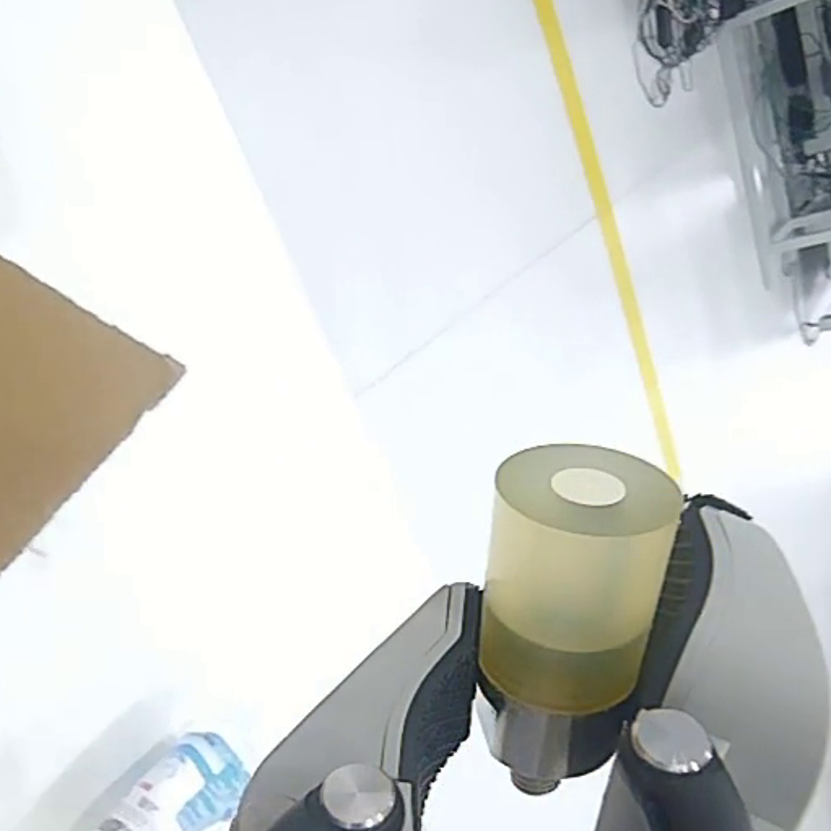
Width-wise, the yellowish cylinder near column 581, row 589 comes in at 2.3 cm.
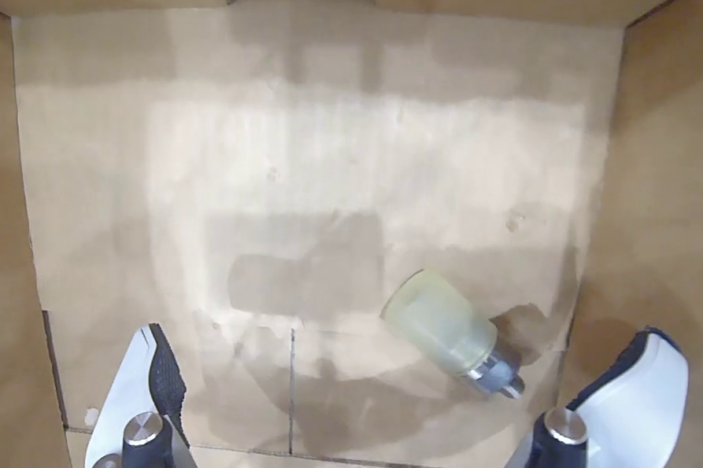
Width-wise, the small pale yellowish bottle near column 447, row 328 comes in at 2.6 cm.
